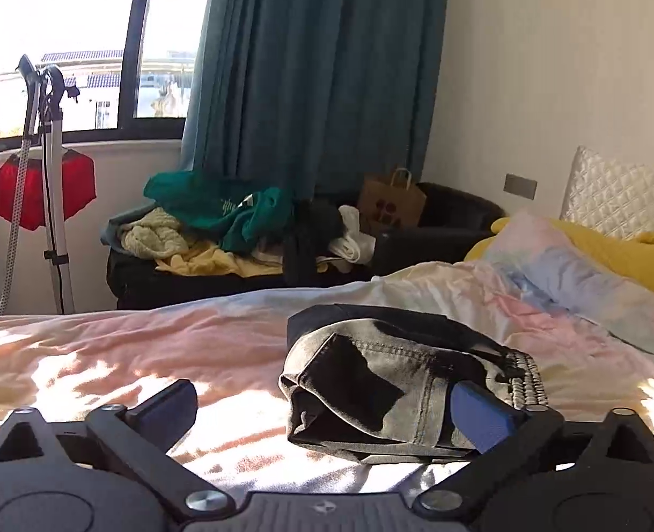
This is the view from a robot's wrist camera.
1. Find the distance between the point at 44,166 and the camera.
0.9 m.
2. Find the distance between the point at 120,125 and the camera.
1.5 m.
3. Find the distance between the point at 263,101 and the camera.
1.6 m.
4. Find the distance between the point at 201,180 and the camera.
1.5 m.
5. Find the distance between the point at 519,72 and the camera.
1.5 m.
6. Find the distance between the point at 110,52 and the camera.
1.4 m.
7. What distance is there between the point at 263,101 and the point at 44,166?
1.0 m.
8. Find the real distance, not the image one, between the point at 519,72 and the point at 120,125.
1.8 m.
